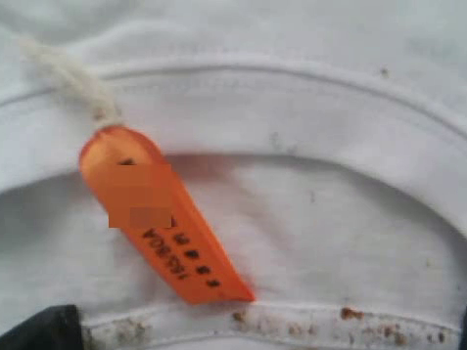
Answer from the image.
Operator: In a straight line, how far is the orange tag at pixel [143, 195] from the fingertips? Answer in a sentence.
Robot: The gap between the jaw tips and the orange tag at pixel [143, 195] is about 0.049 m.
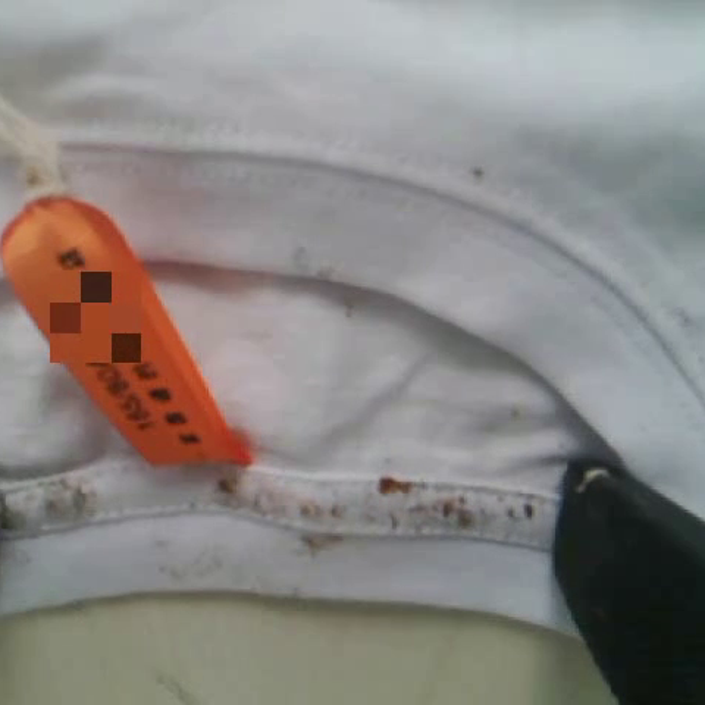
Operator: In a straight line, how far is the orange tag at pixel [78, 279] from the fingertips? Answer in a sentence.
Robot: The gap between the jaw tips and the orange tag is about 0.051 m.
